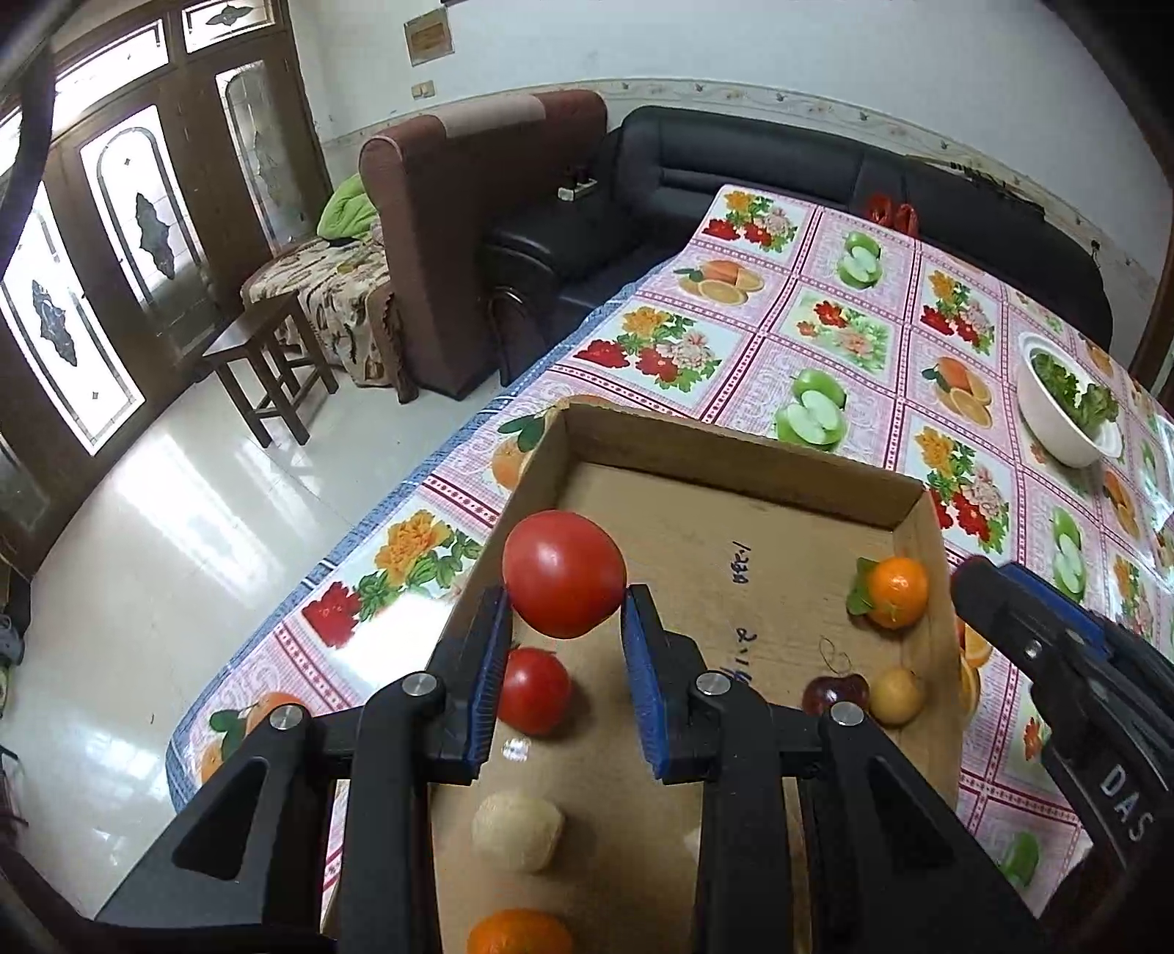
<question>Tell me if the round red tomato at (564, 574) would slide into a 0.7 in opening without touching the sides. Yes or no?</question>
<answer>No</answer>
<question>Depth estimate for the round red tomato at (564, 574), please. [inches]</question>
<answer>The camera sees the round red tomato at (564, 574) at a depth of 4.2 in.</answer>
